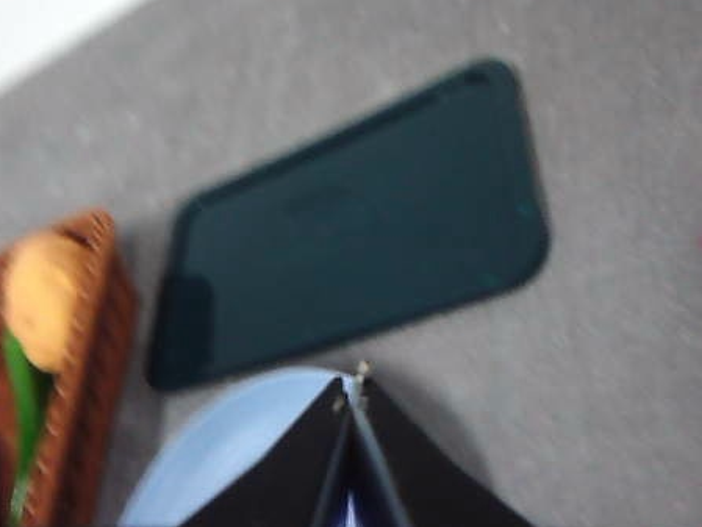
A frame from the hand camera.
The extra depth of the spot at pixel column 329, row 86 over the dark tray seen at column 355, row 224 is 8.8 centimetres.
From the lens, the spot at pixel column 346, row 75 is about 50.3 centimetres away.
From the viewpoint of this photo, the spot at pixel column 358, row 415 is 11.2 centimetres away.
The distance separating the spot at pixel column 329, row 86 and the dark tray seen at column 355, row 224 is roughly 13.8 centimetres.
The distance from the camera to the spot at pixel column 175, row 494 is 38.7 centimetres.
From the lens, the spot at pixel column 547, row 374 is about 31.8 centimetres away.
